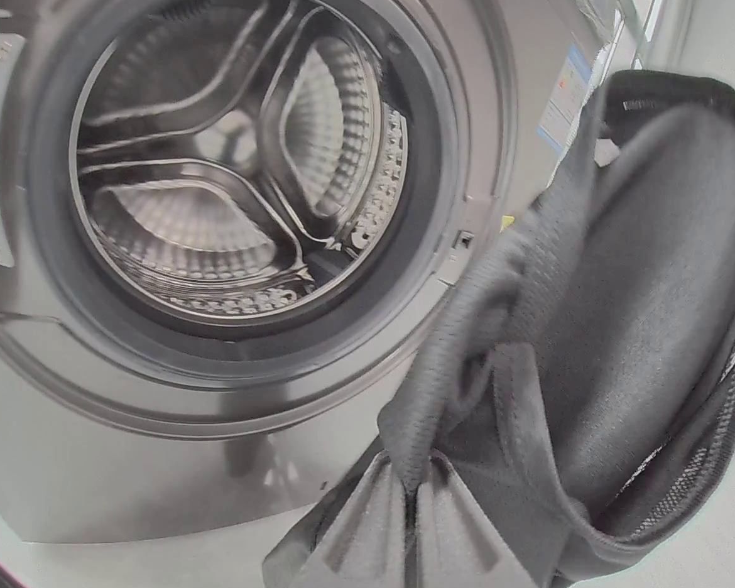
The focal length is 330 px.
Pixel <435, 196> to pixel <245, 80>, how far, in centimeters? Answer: 31.6 cm
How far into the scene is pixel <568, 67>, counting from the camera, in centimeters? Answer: 25.2 cm
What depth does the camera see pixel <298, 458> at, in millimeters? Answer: 377 mm
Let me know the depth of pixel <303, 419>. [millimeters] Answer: 339 mm
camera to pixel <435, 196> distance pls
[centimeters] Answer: 27.8 cm
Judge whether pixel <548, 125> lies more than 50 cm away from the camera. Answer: no
